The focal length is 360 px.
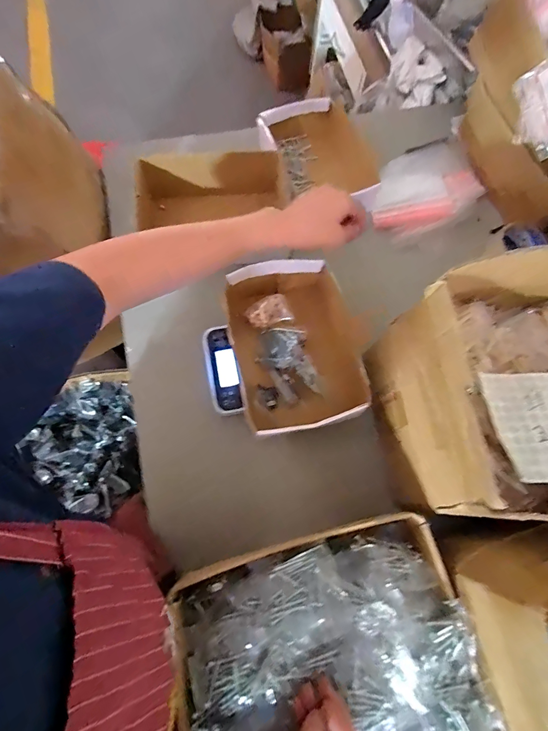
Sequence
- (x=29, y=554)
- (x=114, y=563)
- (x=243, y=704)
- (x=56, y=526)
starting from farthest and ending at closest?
1. (x=243, y=704)
2. (x=114, y=563)
3. (x=56, y=526)
4. (x=29, y=554)

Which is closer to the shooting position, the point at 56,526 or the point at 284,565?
the point at 56,526

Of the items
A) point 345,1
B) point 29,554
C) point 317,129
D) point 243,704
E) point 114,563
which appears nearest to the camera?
point 29,554

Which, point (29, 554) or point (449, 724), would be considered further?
point (449, 724)

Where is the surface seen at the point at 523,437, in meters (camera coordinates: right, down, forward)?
(0.268, 0.077, 0.389)

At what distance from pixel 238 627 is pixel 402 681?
6.57 inches

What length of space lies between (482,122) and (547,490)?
69.2 centimetres

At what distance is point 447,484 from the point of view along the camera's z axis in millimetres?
400

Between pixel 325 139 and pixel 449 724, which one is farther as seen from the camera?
pixel 325 139

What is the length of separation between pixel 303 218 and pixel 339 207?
50 mm

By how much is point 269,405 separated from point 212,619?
0.853ft

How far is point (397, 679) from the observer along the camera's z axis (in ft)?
1.136

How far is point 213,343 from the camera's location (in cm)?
57.9

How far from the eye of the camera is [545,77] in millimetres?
547

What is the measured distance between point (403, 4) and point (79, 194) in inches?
34.12

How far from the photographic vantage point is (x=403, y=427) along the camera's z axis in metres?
0.469

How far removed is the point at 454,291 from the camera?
44.7 cm

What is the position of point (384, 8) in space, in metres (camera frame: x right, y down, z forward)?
(0.264, -0.854, 0.866)

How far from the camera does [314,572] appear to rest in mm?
387

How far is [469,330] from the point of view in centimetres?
45.2

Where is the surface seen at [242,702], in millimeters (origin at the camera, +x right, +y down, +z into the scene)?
(-30, 325, 349)

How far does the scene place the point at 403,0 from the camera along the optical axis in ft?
2.760

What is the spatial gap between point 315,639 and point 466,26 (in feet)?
3.790
